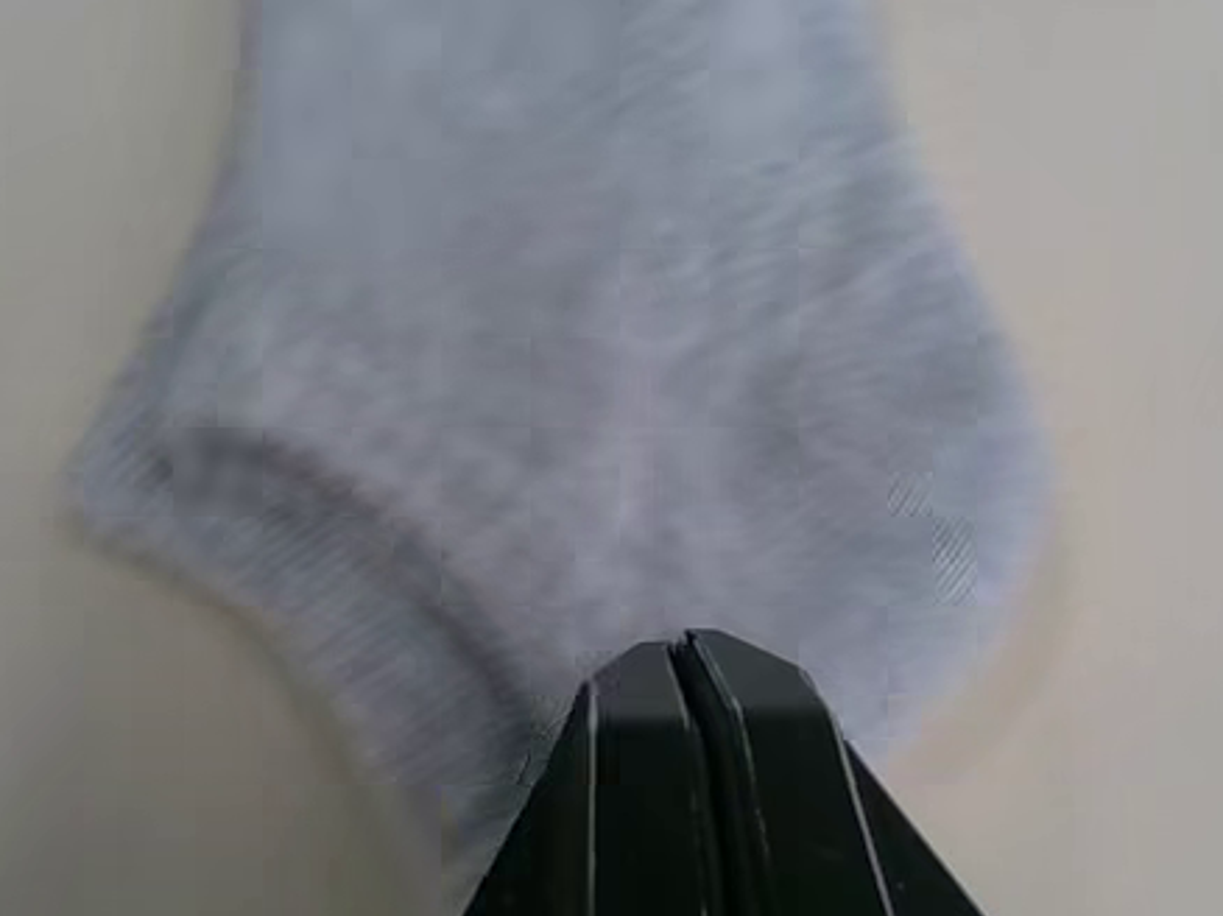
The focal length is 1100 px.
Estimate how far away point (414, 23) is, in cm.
14.3
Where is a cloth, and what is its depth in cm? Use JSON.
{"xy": [573, 339], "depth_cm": 11.3}
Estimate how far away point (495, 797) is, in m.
0.10
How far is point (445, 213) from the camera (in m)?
0.12
